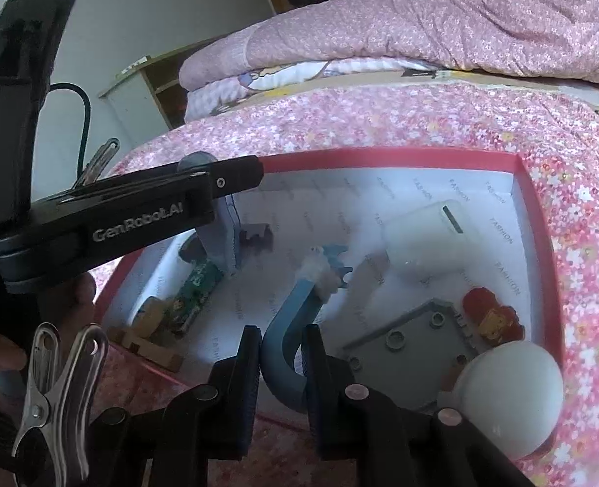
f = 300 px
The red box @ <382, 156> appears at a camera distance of 8 inches.
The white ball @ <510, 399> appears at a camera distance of 3 inches.
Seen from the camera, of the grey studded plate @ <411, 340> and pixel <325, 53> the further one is pixel <325, 53>.
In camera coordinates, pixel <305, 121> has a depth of 15 inches.
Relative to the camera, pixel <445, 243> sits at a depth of 6 inches.
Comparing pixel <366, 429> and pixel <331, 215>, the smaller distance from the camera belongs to pixel <366, 429>.
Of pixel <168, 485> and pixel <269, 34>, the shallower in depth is pixel <168, 485>.
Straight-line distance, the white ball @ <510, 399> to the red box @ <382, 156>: 7 inches.
